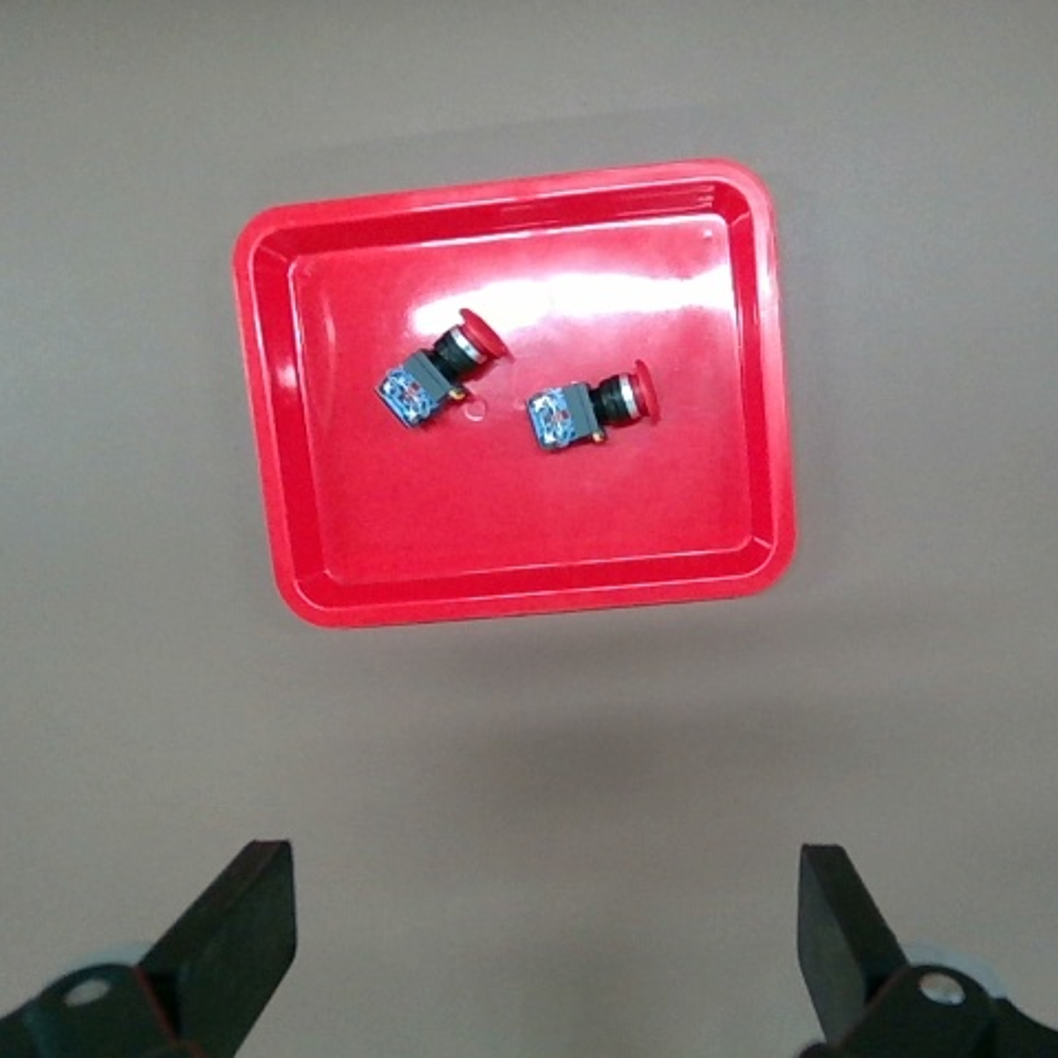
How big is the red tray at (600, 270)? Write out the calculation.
True span ≈ 33.0 cm
Opposite edges: (255, 427), (781, 370)
Span in the image = √((781 - 255)² + (427 - 370)²) = 529 px
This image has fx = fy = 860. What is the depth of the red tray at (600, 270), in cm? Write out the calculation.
Depth = focal length × true span / span in the image = 860 × 33.0 / 529 = 53.6 cm
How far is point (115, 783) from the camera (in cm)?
60.4
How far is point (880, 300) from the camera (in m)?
0.534
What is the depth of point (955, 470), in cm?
54.7
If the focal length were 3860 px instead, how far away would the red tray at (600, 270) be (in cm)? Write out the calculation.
Depth = focal length × true span / span in the image = 3860 × 33.0 / 529 = 240.8 cm
